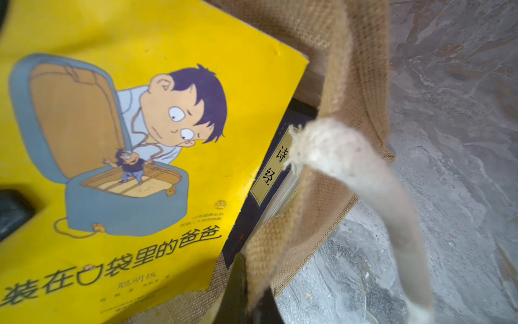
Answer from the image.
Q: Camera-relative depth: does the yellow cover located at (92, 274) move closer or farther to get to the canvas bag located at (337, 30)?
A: closer
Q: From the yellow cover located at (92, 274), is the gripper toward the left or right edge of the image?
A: right
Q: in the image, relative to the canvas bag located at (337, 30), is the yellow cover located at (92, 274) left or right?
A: left
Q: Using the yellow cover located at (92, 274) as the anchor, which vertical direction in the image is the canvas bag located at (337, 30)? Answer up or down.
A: up
